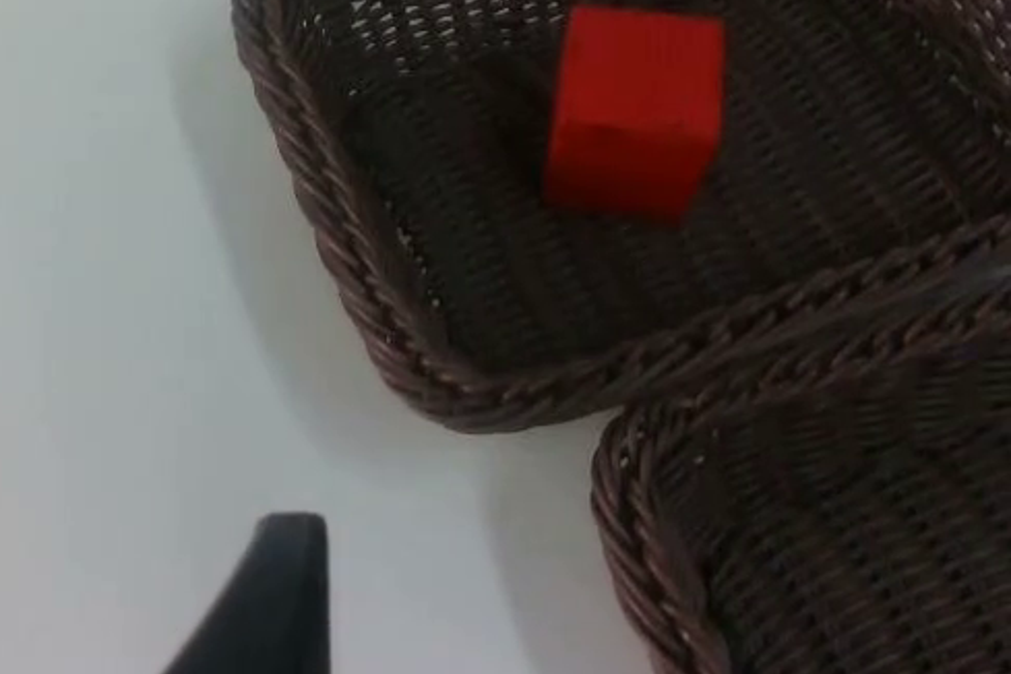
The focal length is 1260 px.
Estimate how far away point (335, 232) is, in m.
0.372
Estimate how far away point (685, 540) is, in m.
0.370
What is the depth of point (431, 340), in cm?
35.5
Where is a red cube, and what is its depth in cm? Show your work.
Location: (635, 125)
Edge pixels: (624, 211), (652, 12)
Size in the image = √((652 - 624)² + (211 - 12)²) = 201 px
Real size ≈ 6.6 cm
Distance from the camera = focal length × real size / size in the image = 1260 × 6.6 / 201 = 41.4 cm
